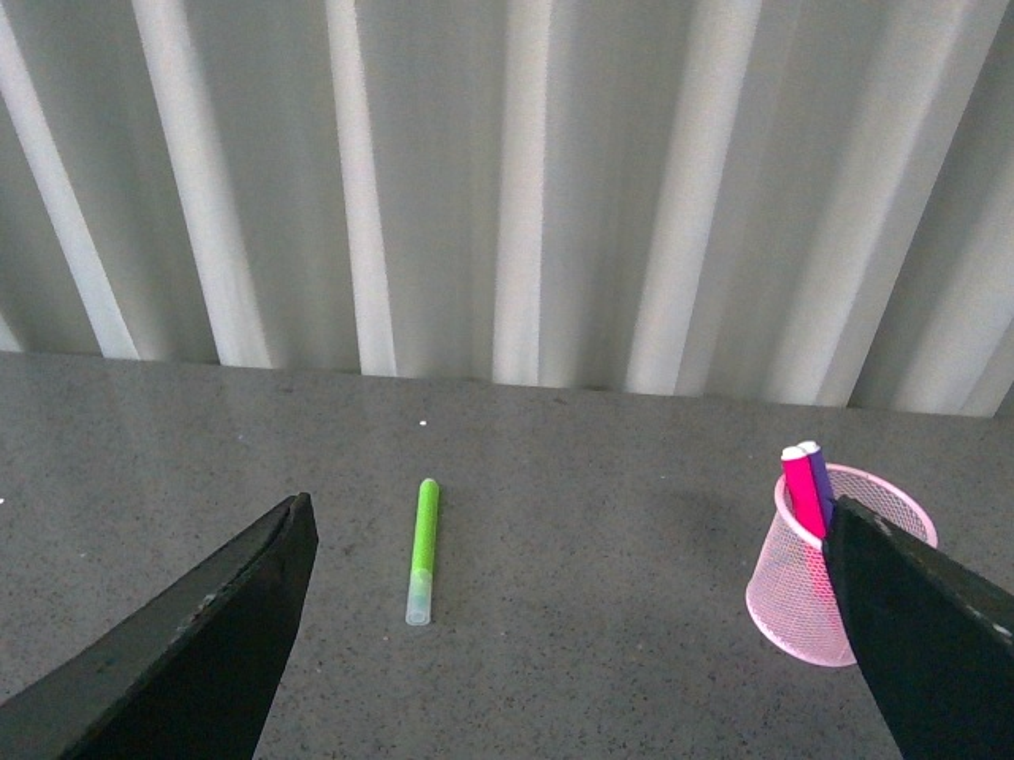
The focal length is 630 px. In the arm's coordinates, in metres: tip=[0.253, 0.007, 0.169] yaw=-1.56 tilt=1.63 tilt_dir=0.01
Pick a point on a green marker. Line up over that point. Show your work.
Green marker: pixel (423, 551)
Where the gripper would land: below the image
Gap right in the image ≈ -0.059 m
Gap up in the image ≈ 0.272 m
Image right, in the arm's axes = (cos(yaw), sin(yaw)) = (cos(-1.56), sin(-1.56)) = (0.011, -1.000)
Image up, in the arm's axes = (-sin(yaw), cos(yaw)) = (1.000, 0.011)
Move = gap right × image right + gap up × image up = -0.059 × (0.011, -1.000) + 0.272 × (1.000, 0.011) = (0.271, 0.062) m
New position = tip + move = (0.253, 0.007) + (0.271, 0.062) = (0.524, 0.069) m
Length of the move = √(0.271² + 0.062²) = 0.278 m
Already lined up (within 0.02 m)? 0.278 ≥ 0.02, so no
